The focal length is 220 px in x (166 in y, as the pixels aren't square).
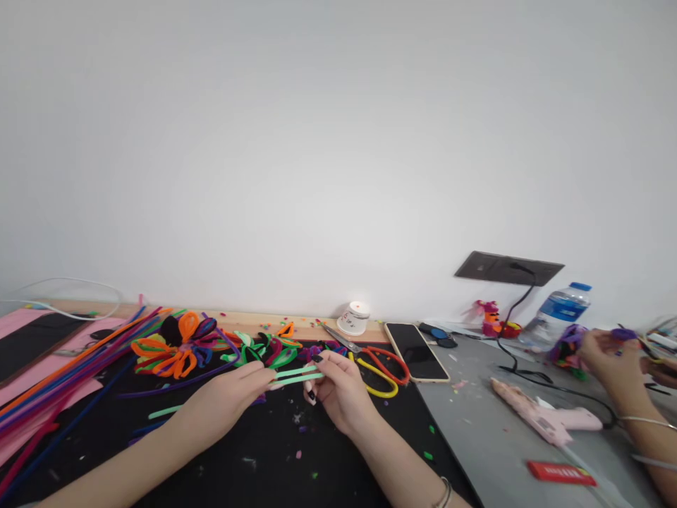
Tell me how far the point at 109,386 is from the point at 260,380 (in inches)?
8.78

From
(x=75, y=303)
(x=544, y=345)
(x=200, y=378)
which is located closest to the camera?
(x=200, y=378)

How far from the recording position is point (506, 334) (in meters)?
0.600

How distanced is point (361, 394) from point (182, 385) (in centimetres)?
25.1

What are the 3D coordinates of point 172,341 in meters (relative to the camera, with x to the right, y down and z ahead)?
(-0.280, 0.196, 0.354)

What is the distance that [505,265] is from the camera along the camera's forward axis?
0.541 metres

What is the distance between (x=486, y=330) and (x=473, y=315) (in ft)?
0.181

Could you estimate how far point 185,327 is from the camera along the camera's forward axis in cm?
36.6

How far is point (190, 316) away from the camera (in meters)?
0.373

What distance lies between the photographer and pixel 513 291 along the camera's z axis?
659mm

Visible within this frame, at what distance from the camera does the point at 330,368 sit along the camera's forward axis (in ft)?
0.941

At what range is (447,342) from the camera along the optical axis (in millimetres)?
523

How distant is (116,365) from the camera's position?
304 mm

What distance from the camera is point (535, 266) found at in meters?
0.534

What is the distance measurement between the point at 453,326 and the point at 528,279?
0.779 feet

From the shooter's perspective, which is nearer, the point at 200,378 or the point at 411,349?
the point at 200,378

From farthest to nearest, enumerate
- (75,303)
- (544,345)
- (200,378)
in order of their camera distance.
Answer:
(544,345) > (75,303) > (200,378)

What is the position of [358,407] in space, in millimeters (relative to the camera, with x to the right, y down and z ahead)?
(22, 241, 263)

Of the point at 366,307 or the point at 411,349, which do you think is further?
the point at 411,349

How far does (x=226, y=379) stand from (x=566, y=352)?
77.0cm

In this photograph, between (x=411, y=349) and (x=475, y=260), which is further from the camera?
(x=411, y=349)

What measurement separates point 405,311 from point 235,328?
43.7 centimetres

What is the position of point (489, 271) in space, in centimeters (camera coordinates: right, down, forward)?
(34.2, 5.6, 53.5)
